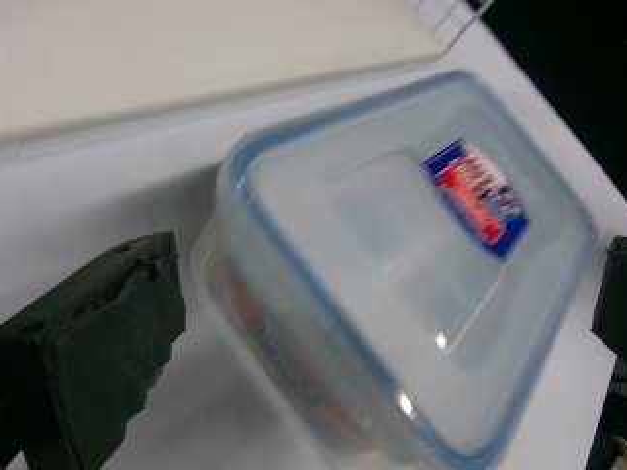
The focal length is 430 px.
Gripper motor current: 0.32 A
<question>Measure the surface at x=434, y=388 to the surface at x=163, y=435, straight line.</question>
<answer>Roughly 90 millimetres</answer>
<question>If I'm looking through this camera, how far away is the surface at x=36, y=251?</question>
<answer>Roughly 153 millimetres</answer>
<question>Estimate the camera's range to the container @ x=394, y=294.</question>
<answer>Roughly 130 millimetres</answer>
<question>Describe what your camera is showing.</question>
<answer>A clear plastic food container with a blue-edged lid sits on a white surface between my dark gripper fingers, with a flat cream-coloured surface behind it.</answer>
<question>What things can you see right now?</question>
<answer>I see a clear lidded plastic container, a white surface, a cream-coloured flat panel, some thin wire and my gripper fingers.</answer>
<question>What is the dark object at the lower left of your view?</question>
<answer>It's one of my gripper's fingers.</answer>
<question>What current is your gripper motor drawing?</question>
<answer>0.32 A</answer>
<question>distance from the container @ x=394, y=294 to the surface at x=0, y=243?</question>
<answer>Roughly 131 millimetres</answer>
